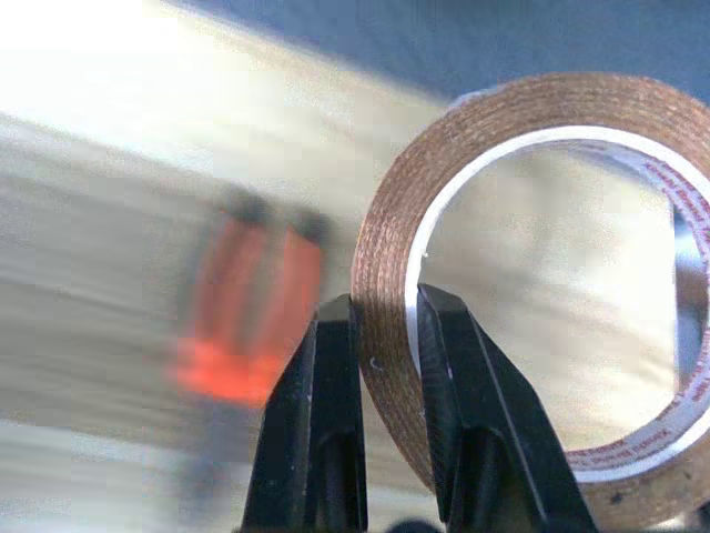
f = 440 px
What distance is there between the surface at (286,402) and the surface at (408,260), in m?

0.045 m.

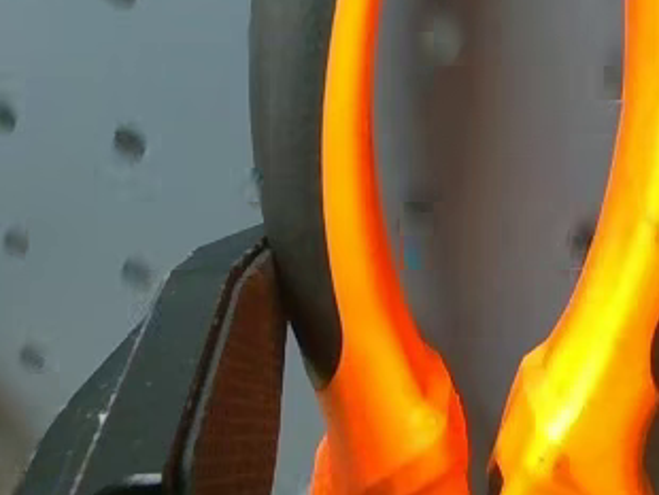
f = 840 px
What distance is there between the surface at (432,183) and the pliers near (649,126), in m?

0.041 m.

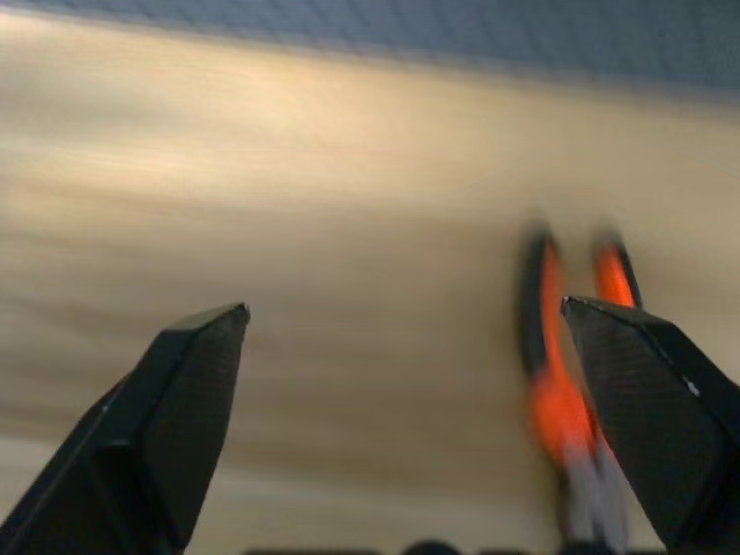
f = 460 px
What distance is there between the surface at (650,326) and the surface at (156,380), in m?

0.081 m.

